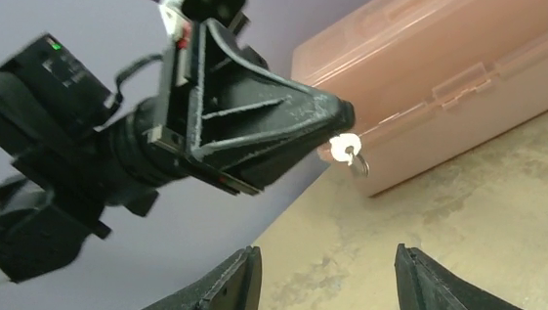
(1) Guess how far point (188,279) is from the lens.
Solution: 77.4 centimeters
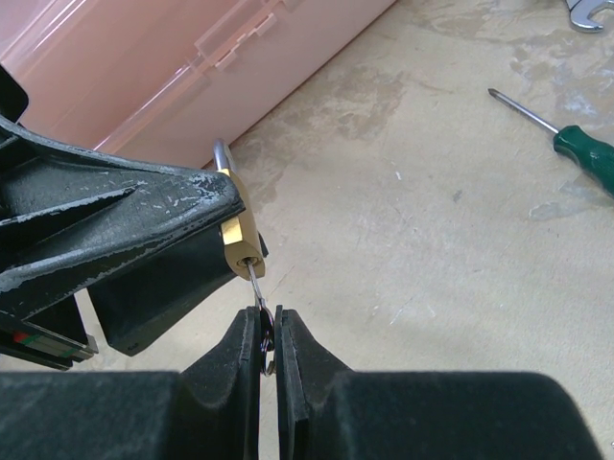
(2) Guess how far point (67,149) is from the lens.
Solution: 14.2 centimeters
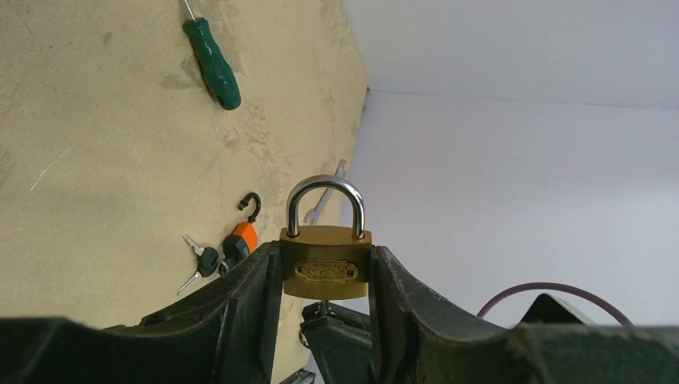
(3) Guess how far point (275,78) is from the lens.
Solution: 45.8 centimeters
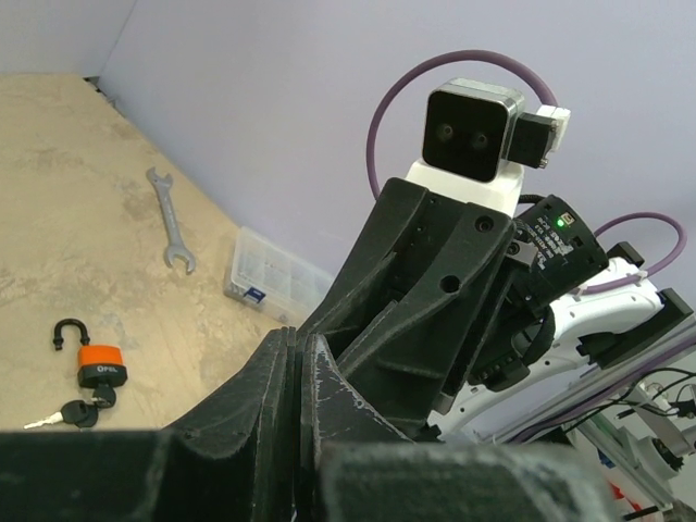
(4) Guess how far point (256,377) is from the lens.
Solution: 9.9 centimeters
